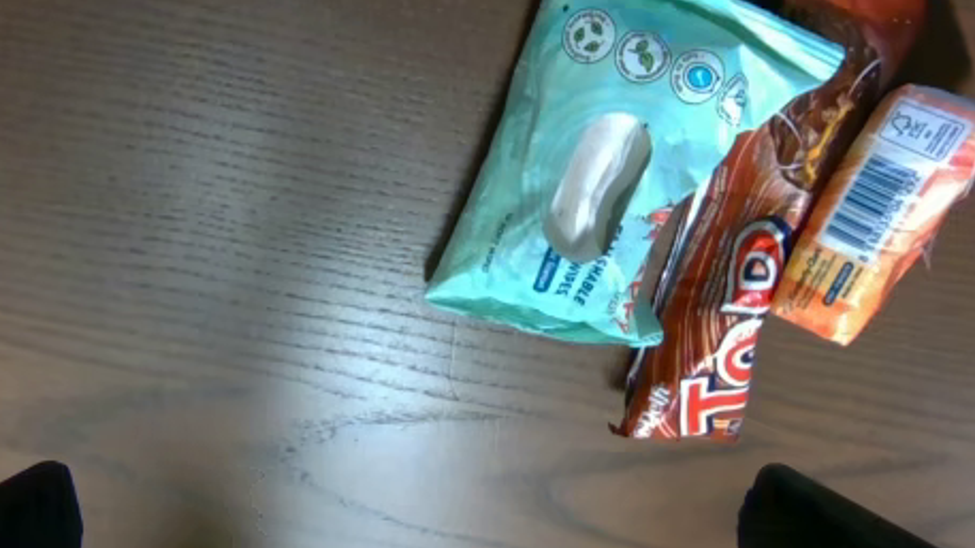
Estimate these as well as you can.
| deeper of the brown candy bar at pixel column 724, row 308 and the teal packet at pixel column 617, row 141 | The brown candy bar. |
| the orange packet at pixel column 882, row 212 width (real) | 3.6 centimetres. |
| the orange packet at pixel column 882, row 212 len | 7.9 centimetres. |
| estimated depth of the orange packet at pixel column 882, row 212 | 20.5 centimetres. |
